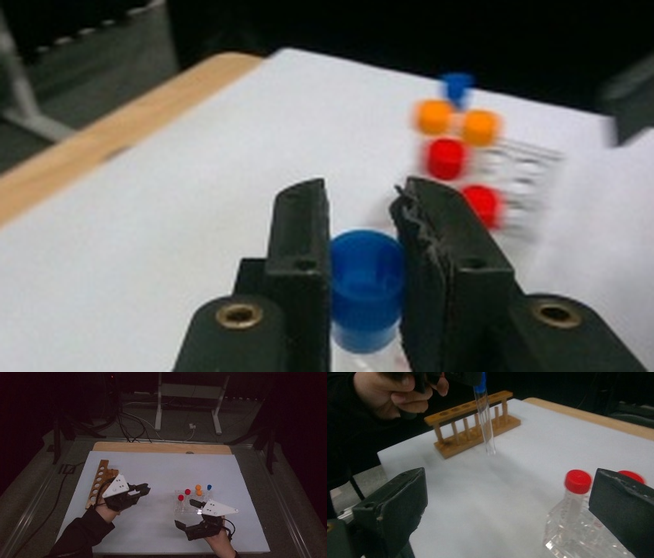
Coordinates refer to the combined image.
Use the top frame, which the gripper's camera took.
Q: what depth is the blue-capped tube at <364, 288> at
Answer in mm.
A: 88 millimetres.
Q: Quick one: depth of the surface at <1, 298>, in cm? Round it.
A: 36 centimetres.
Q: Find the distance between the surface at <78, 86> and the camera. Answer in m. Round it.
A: 2.03 metres.
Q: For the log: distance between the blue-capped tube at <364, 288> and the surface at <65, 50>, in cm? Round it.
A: 253 centimetres.
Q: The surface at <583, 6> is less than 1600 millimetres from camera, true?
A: Yes.
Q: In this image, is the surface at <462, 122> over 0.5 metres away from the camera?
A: No.
